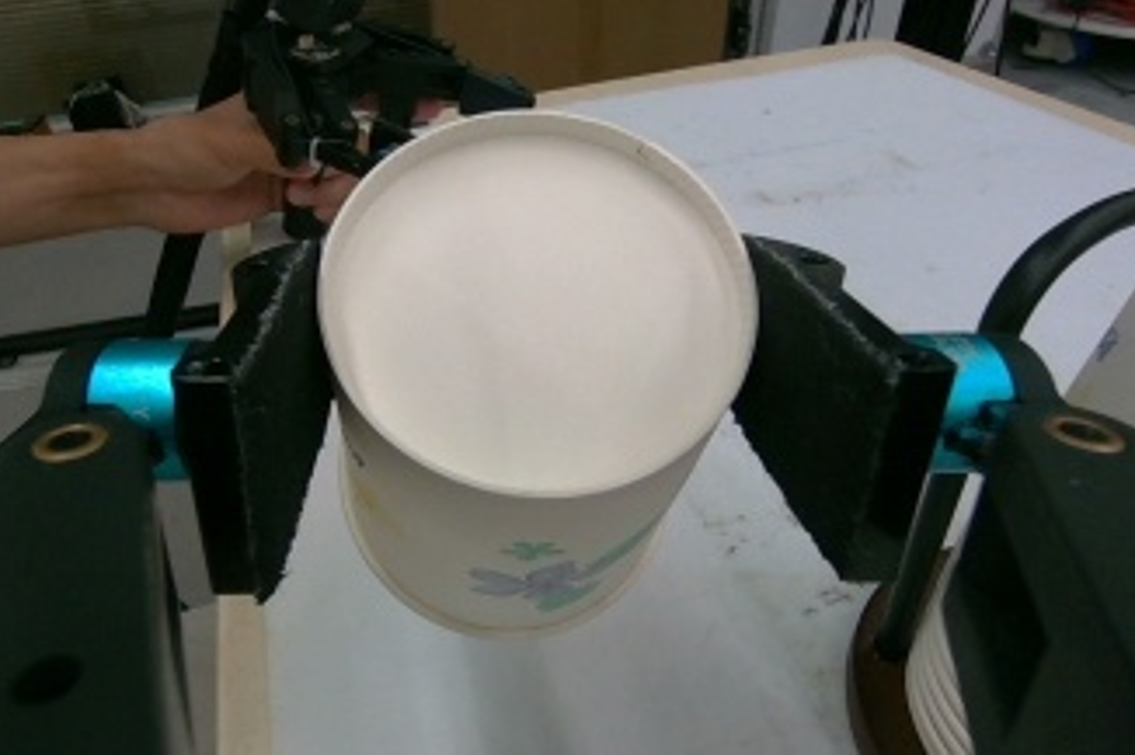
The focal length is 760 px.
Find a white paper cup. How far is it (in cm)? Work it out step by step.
Location: (537, 293)
Edge pixels: (337, 395), (748, 343)
Span in the image = √((748 - 337)² + (395 - 343)²) = 414 px
Physical span ≈ 5.1 cm
Depth = focal length · physical span / span in the image = 760 · 5.1 / 414 = 9.4 cm
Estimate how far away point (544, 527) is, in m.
0.089
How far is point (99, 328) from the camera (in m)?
1.480
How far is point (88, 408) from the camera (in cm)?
7.8
